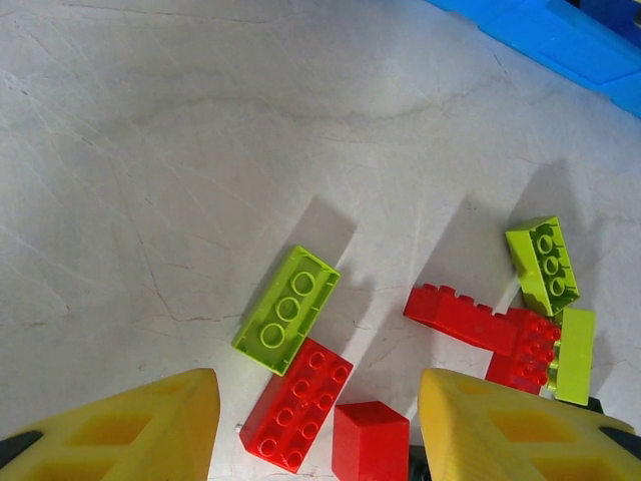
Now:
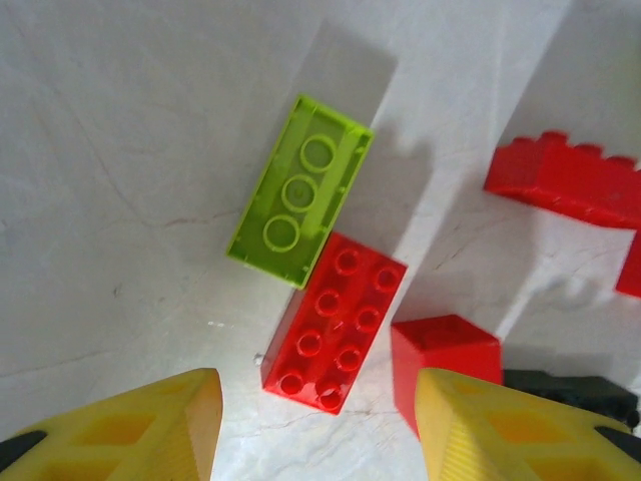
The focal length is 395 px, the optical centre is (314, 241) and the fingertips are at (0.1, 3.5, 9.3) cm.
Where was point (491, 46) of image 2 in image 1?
[413, 224]
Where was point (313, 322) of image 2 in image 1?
[289, 401]
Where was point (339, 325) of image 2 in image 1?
[305, 404]
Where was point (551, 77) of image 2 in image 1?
[447, 247]
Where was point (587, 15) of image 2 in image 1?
[469, 211]
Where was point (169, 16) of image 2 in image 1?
[217, 180]
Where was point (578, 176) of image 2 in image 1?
[459, 316]
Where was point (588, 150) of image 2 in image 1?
[466, 300]
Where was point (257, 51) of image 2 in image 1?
[270, 209]
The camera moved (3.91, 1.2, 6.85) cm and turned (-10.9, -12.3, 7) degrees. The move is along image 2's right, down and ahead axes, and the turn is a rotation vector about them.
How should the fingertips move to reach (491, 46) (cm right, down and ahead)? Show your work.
Match in image 1: (413, 224)
Lens distortion: small
With the camera's turn undone = (413, 224) rotated by (10.9, 12.3, -7) degrees = (507, 123)
Shift in y = 123 - 46 = 77 px
Pixels from centre = 123 - 241 = -118 px
Depth = (focal length * move down - pixels from centre * move ahead) / shift = (395 * 1.2 - (-118) * 6.85) / 77 = (474 - (-808.3)) / 77 = 1282.3 / 77 = 16.7 cm
Right of the camera = (x - centre x) * depth / focal length = (491 - 314) * 16.7 / 395 = 7.5 cm
Down from the camera = (y - centre y) * depth / focal length = (46 - 241) * 16.7 / 395 = -8.2 cm
From the fingertips = (right, down, depth) - fingertips = (7.5, -8.2, 16.7) - (0.1, 3.5, 9.3) = (7.4, -11.7, 7.4) cm
Between the fingers? no
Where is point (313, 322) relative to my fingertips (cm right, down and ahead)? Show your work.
Match in image 1: (289, 401)
Lens distortion: small
With the camera's turn undone = (289, 401) rotated by (10.9, 12.3, -7) degrees = (388, 317)
Shift in x = 388 - 313 = 75 px
Pixels from centre = 388 - 314 = 74 px
Depth = (focal length * move right - pixels from centre * move ahead) / shift = (395 * 3.91 - 74 * 6.85) / 75 = (1544.45 - 506.9) / 75 = 1037.55 / 75 = 13.8 cm
Right of the camera = (x - centre x) * depth / focal length = (313 - 314) * 13.8 / 395 = 0.0 cm
Down from the camera = (y - centre y) * depth / focal length = (322 - 241) * 13.8 / 395 = 2.8 cm
From the fingertips = (right, down, depth) - fingertips = (0.0, 2.8, 13.8) - (0.1, 3.5, 9.3) = (-0.1, -0.7, 4.5) cm
Between the fingers? no
